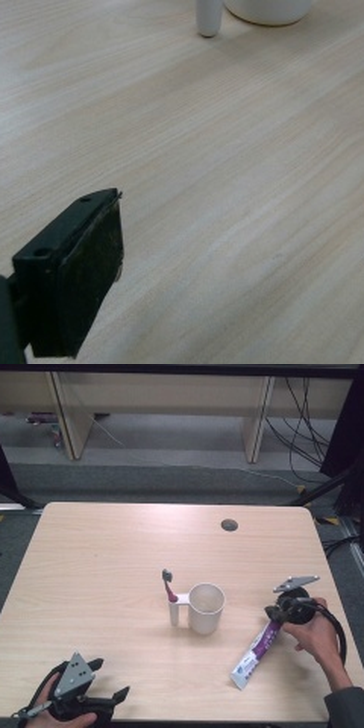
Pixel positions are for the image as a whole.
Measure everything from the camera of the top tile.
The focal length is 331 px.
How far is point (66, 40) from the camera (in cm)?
22.1
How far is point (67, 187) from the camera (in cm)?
15.0
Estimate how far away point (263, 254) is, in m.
0.138
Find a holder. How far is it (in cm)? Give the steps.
Pixel: (207, 18)
Endpoints: (196, 18), (220, 18)
Size in pixels = 220 − 196 = 24 px
Real size ≈ 1.7 cm
Distance = focal length × real size ÷ size in pixels = 331 × 1.7 ÷ 24 = 23.4 cm
